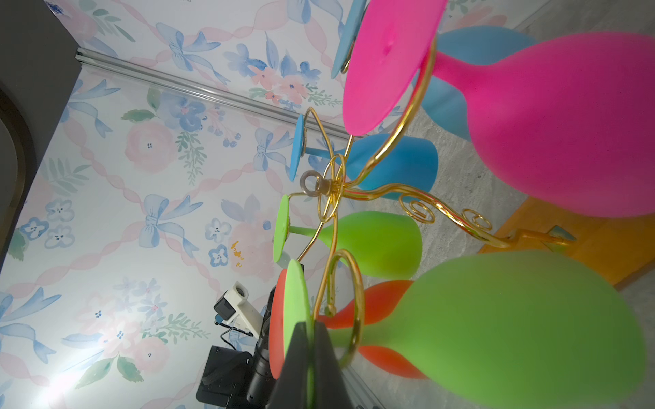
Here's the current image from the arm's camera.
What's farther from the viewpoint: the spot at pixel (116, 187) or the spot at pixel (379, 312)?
The spot at pixel (116, 187).
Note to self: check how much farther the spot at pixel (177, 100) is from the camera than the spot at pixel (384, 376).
17.5 cm.
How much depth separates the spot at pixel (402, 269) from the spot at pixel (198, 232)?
41.7 cm.
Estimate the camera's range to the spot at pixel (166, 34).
57.2 cm.
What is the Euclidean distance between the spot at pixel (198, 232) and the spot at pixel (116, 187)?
24.7 cm.
